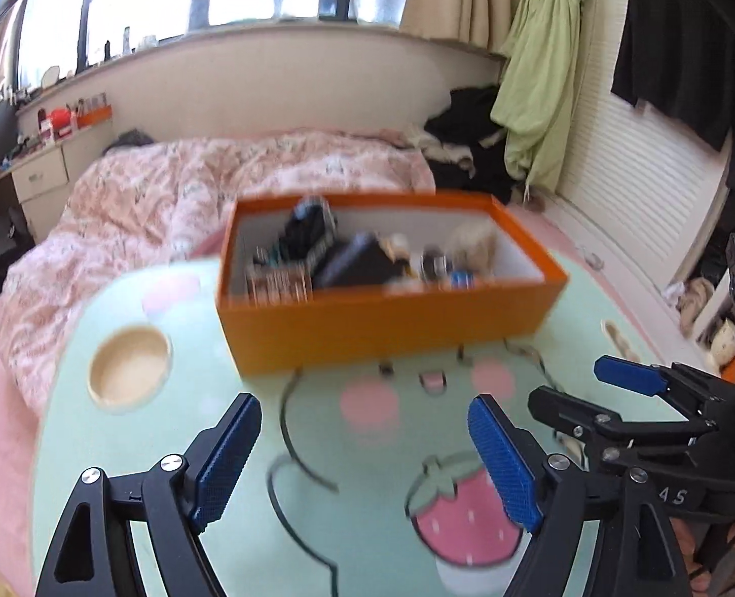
Input: Can you measure the surface at (378, 448) to the dark printed card box at (279, 281)?
Output: It's about 112 mm.
Input: Camera distance of the pink quilt at (172, 189)?
Output: Roughly 633 mm.
Input: Camera-wise, the dark printed card box at (279, 281) or the surface at (571, 271), which is closer?
Output: Going with the dark printed card box at (279, 281).
Input: Find the distance between the surface at (549, 257) and the camera.
Output: About 217 mm from the camera.
Input: please estimate depth for the surface at (469, 171)
Output: About 1152 mm from the camera.
Input: What's the distance to the surface at (473, 84) from the camera position?
Output: Around 1159 mm.
